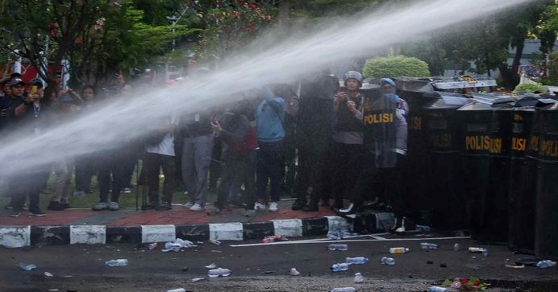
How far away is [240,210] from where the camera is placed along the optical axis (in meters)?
14.2

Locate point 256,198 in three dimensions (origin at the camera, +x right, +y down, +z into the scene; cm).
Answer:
(-29, 69, 1436)

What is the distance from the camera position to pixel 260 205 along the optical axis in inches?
553

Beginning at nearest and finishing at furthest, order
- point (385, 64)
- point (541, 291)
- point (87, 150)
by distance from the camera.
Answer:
point (541, 291) → point (87, 150) → point (385, 64)

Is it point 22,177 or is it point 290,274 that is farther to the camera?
point 22,177

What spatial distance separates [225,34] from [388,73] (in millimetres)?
4450

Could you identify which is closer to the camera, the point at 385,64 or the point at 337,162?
the point at 337,162

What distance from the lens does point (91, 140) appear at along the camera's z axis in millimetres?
14005

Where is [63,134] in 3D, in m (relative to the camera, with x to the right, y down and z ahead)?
(-2.68, -0.14, 13.57)

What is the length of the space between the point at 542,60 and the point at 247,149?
28696mm

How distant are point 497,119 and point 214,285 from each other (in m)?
3.94

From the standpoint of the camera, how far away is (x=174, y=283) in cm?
966

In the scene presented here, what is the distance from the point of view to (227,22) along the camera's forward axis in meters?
24.0

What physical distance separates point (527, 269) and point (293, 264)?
7.37 ft

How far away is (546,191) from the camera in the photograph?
1061 cm

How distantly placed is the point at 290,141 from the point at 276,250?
10.3ft

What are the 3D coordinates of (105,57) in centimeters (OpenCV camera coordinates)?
(-271, -138, 1706)

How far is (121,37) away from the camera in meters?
16.7

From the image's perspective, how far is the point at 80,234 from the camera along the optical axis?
1230 centimetres

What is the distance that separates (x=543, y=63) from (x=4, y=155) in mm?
27129

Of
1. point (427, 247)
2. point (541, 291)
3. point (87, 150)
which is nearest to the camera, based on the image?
point (541, 291)

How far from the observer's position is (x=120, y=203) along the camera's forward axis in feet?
49.0
